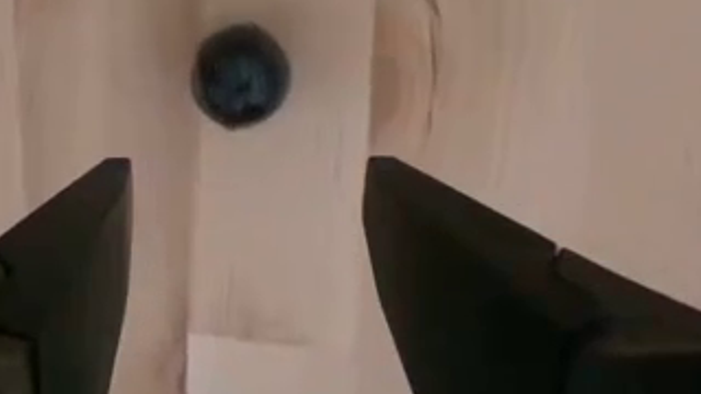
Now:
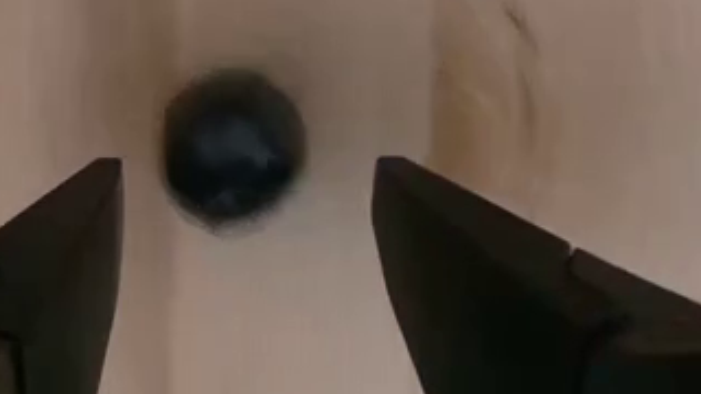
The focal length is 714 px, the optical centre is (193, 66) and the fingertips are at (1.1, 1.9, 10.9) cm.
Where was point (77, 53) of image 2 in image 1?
[135, 10]
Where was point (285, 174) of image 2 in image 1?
[276, 95]
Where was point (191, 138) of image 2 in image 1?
[214, 69]
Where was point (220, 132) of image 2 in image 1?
[233, 65]
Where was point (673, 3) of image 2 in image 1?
out of view
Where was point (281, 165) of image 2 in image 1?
[273, 89]
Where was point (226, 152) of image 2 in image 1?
[237, 79]
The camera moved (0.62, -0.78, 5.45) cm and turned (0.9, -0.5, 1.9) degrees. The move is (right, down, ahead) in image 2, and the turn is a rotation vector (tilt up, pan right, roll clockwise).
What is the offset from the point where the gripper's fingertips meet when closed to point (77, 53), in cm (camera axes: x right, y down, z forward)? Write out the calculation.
In image 1: (135, 10)
Lens distortion: small
Without the rotation = (135, 10) rotated by (-0.9, 0.5, -1.9) degrees = (140, 23)
Shift in x = 140 - 77 = 63 px
Pixels from centre = 140 - 193 = -53 px
Depth = (focal length * move right - pixels from centre * move ahead) / shift = (714 * 0.62 - (-53) * 5.45) / 63 = (442.68 - (-288.85)) / 63 = 731.53 / 63 = 11.6 cm
Right of the camera = (x - centre x) * depth / focal length = (77 - 193) * 11.6 / 714 = -1.9 cm
Down from the camera = (y - centre y) * depth / focal length = (53 - 66) * 11.6 / 714 = -0.2 cm
Offset = (right, down, depth) - fingertips = (-1.9, -0.2, 11.6) - (1.1, 1.9, 10.9) = (-3.0, -2.1, 0.7) cm
Between the fingers? maybe
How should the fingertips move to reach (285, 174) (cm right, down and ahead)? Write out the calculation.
In image 1: (276, 95)
Lens distortion: small
Without the rotation = (276, 95) rotated by (-0.9, 0.5, -1.9) degrees = (283, 103)
Shift in y = 103 - 174 = -71 px
Pixels from centre = 103 - 66 = 37 px
Depth = (focal length * move down - pixels from centre * move ahead) / shift = (714 * (-0.78) - 37 * 5.45) / (-71) = (-556.92 - 201.65) / (-71) = -758.57 / (-71) = 10.7 cm
Right of the camera = (x - centre x) * depth / focal length = (285 - 193) * 10.7 / 714 = 1.4 cm
Down from the camera = (y - centre y) * depth / focal length = (174 - 66) * 10.7 / 714 = 1.6 cm
Offset = (right, down, depth) - fingertips = (1.4, 1.6, 10.7) - (1.1, 1.9, 10.9) = (0.3, -0.3, -0.2) cm
Between the fingers? yes
